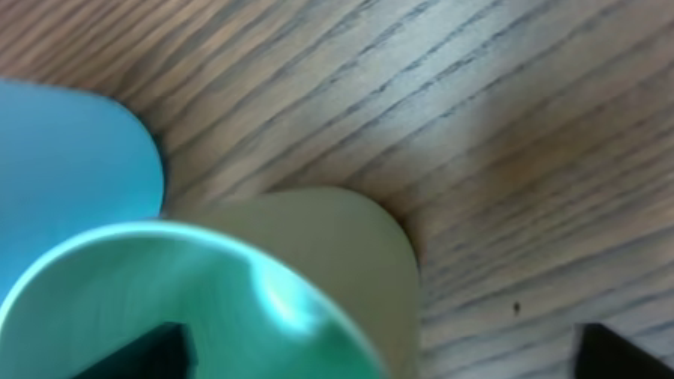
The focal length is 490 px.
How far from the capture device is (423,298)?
0.503ft

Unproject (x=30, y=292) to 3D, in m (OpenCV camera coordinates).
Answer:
(-0.052, 0.018, 0.088)

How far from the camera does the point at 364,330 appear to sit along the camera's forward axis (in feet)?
0.237

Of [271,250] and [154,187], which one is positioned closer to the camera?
[271,250]

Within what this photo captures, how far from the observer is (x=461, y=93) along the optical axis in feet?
0.457

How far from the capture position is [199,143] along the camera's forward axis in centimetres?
16.7

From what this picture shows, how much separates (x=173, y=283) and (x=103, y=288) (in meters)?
0.022

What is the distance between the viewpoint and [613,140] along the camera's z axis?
0.129 metres

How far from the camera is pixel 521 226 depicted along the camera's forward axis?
0.141 meters

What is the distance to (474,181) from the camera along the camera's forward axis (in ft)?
0.467

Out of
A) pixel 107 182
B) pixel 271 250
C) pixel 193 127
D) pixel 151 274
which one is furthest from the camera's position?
pixel 193 127

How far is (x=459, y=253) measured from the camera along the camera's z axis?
148 mm

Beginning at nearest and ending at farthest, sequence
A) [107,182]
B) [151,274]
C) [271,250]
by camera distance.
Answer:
[271,250] → [151,274] → [107,182]

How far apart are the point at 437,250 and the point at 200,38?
0.333 feet

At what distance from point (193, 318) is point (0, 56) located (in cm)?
12.8

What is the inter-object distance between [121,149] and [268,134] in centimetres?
4.4

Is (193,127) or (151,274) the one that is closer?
(151,274)

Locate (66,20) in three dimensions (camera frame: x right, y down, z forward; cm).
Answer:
(-9.3, -5.9, 17.3)

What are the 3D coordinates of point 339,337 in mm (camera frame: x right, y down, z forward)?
(1, 46, 155)

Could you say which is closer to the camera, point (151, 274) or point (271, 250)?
point (271, 250)

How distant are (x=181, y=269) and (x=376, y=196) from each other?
0.060 m

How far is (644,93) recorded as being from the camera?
0.410ft

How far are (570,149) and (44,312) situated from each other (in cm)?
13.0
